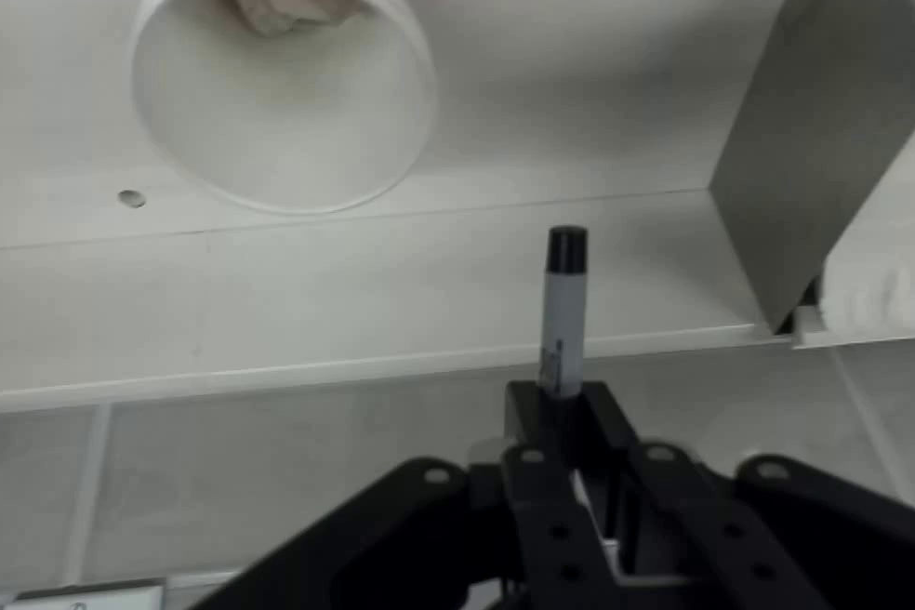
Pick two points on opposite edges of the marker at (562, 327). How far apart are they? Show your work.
Real span: about 3.9 cm
Edge pixels: (559, 398), (568, 226)
Span in the image = sqrt((568 - 559)^2 + (398 - 226)^2) = 172 px
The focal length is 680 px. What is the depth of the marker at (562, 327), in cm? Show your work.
Distance from the camera = focal length * real span / span in the image = 680 * 3.9 / 172 = 15.4 cm
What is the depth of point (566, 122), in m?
0.381
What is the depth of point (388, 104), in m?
0.230
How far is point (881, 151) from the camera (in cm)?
27.0
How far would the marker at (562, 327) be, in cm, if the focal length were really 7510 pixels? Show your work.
Distance from the camera = focal length * real span / span in the image = 7510 * 3.9 / 172 = 170.3 cm
